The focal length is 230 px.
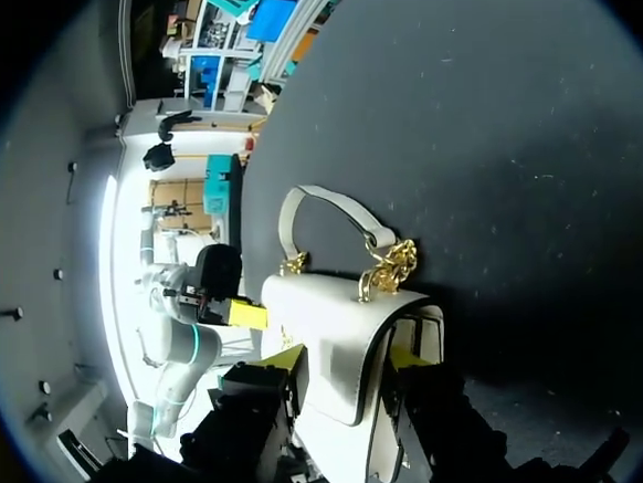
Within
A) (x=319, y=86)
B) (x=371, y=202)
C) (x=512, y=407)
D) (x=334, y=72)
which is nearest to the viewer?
(x=512, y=407)

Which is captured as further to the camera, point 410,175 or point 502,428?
point 410,175

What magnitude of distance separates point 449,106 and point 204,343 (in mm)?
511

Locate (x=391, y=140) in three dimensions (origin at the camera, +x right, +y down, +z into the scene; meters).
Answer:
(0.043, -0.065, 0.135)

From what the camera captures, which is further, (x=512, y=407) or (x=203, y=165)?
(x=203, y=165)

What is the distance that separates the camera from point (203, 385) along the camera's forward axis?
2.349 meters

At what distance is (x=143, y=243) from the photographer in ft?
3.450

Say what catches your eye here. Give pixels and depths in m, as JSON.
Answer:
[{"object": "bag", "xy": [330, 316], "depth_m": 0.120}]

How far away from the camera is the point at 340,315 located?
0.113m

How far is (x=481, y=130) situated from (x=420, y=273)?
8.0cm

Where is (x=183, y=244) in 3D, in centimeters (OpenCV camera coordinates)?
(-145.9, 1.1, 217.0)

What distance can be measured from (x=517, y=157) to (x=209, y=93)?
3612mm

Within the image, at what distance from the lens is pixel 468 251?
0.294 ft

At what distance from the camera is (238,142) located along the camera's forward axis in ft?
10.647

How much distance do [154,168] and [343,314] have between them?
327.8cm

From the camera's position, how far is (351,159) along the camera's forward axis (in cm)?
17.5

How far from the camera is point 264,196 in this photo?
44.0 cm

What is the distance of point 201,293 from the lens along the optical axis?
0.907ft
